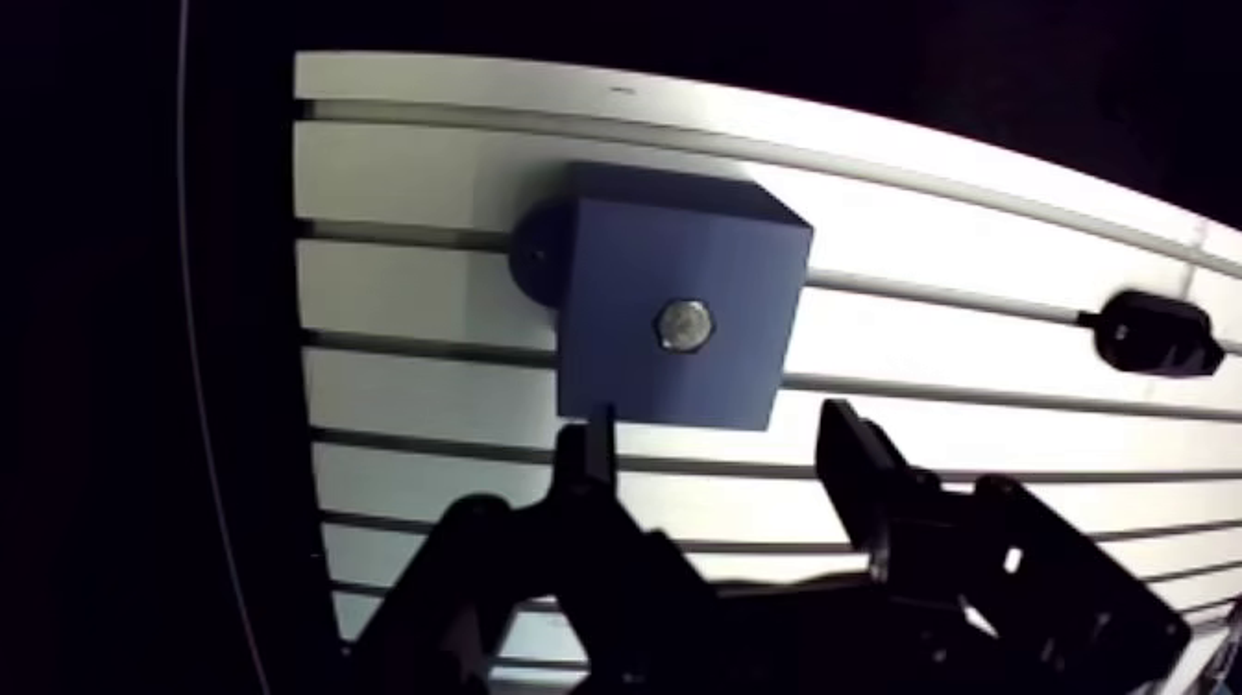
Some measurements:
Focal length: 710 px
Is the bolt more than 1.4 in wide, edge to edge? No
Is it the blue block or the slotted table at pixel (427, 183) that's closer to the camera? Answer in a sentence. From the camera's viewpoint, the closer of the blue block and the slotted table is the blue block.
